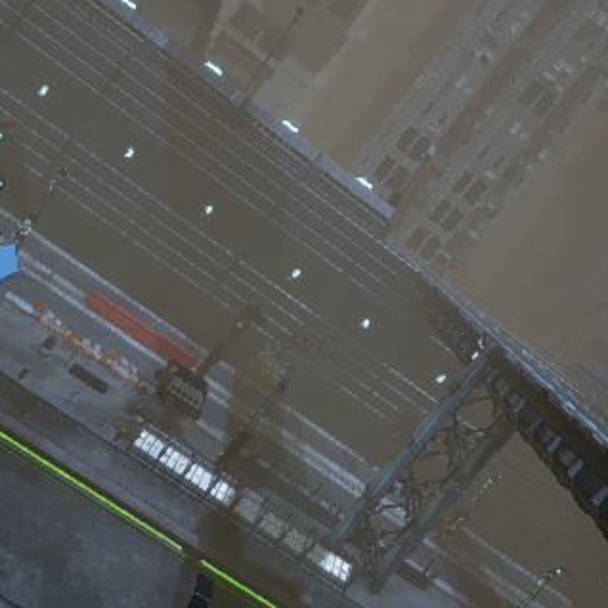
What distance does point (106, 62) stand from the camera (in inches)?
1325

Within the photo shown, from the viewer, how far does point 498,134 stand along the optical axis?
49840 mm

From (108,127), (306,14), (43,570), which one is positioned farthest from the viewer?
(306,14)

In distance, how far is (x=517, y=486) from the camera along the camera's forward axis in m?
42.6

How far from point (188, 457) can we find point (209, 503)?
196 centimetres

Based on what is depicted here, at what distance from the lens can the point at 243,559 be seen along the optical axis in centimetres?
2535

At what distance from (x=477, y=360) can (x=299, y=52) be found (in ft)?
120

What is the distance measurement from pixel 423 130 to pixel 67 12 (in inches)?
1125

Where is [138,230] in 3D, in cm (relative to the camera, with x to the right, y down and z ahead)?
(-1004, -458, 3646)

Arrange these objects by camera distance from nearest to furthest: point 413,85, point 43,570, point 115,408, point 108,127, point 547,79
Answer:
point 43,570
point 115,408
point 108,127
point 547,79
point 413,85

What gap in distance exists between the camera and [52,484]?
22045 millimetres

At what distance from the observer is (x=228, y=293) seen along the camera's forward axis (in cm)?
3784

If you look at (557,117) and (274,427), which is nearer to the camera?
(274,427)

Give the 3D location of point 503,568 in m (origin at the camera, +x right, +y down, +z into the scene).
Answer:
(12.78, 16.76, 41.75)

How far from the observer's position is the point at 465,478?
26873mm

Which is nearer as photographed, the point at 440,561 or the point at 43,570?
the point at 43,570

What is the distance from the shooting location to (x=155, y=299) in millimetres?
37932

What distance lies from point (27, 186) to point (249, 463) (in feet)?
69.0

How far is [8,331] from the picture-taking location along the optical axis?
25.8 metres

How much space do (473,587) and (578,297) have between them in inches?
1518

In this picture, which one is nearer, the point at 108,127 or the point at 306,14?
the point at 108,127

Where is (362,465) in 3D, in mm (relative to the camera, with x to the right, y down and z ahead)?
(3625, 10010, 40245)

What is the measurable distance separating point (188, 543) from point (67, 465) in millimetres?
5228
